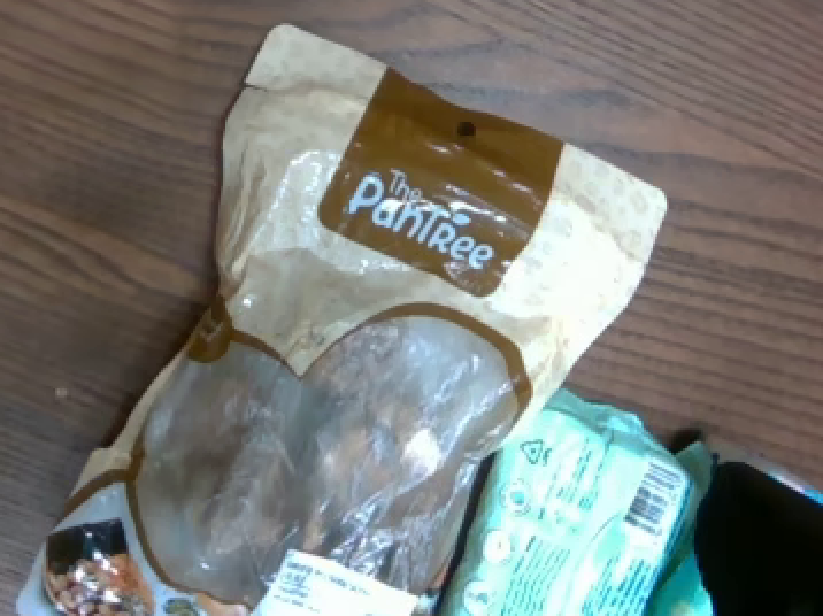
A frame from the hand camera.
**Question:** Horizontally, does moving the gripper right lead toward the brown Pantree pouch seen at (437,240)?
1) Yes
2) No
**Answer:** 1

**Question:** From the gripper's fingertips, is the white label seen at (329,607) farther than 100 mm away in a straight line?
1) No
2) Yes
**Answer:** 2

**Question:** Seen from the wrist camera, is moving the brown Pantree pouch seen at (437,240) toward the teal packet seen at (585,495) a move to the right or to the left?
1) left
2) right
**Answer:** 2

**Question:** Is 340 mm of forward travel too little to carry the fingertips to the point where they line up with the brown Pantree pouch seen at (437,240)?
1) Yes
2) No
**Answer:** 2

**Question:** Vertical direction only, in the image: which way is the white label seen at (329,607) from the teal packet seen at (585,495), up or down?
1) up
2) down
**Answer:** 2

